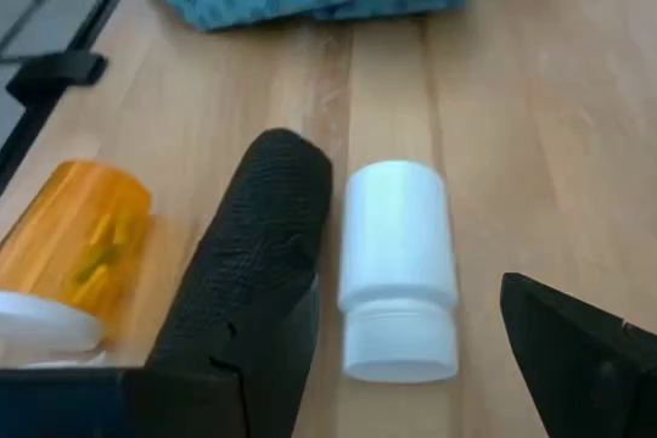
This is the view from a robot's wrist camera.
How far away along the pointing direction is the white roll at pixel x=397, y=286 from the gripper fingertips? Depth-wise, along the approach, the white roll at pixel x=397, y=286 lies in front of the fingers by 0.6 cm.
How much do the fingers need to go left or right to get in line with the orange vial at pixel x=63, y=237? The left/right gap between the gripper fingers and the orange vial at pixel x=63, y=237 measures 12.7 cm left.
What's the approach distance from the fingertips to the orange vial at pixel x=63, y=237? Along the gripper's pointing direction, the orange vial at pixel x=63, y=237 lies ahead of the fingertips by 4.0 cm.
